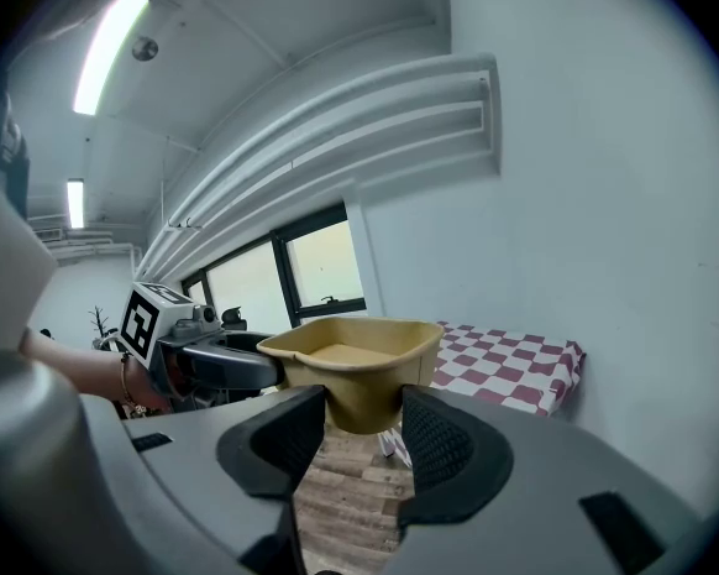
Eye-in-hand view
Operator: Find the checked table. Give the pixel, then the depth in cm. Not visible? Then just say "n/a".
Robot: 517,359, 51.1 centimeters
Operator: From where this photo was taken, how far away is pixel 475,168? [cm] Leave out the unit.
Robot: 95.5
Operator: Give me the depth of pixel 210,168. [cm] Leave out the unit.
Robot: 156.3
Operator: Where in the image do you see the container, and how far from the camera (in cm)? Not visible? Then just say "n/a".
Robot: 356,369, 9.3 centimeters
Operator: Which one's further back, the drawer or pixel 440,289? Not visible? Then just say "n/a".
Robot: n/a
